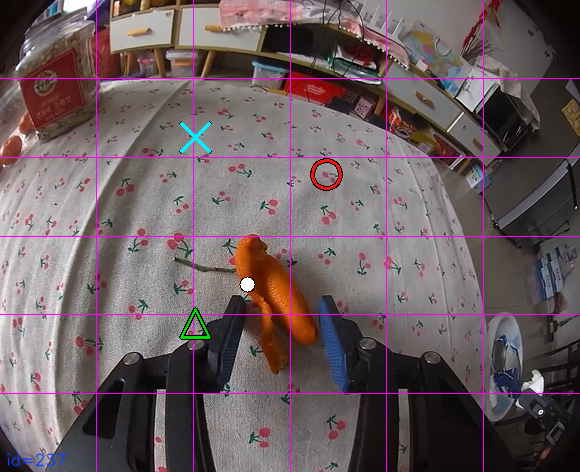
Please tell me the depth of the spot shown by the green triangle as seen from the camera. Close to 11.0 cm.
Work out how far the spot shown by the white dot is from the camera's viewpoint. 11.1 cm from the camera.
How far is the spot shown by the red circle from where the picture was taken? Its depth is about 18.6 cm.
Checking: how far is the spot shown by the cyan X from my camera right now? About 16.8 cm from the camera.
